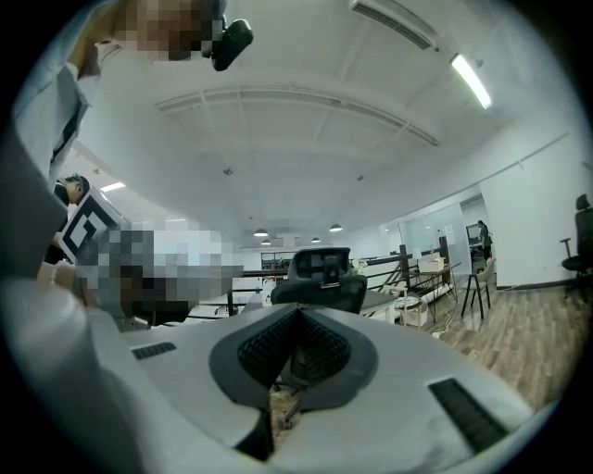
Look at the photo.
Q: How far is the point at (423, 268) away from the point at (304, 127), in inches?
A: Approx. 123.9in
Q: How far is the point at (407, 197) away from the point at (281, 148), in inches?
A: Approx. 131.3in
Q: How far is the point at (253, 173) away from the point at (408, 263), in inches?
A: Approx. 152.3in
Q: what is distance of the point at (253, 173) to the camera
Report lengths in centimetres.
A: Approx. 324.4cm
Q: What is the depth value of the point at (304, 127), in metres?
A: Approx. 2.238m
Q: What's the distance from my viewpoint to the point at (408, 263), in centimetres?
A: Approx. 207.1cm
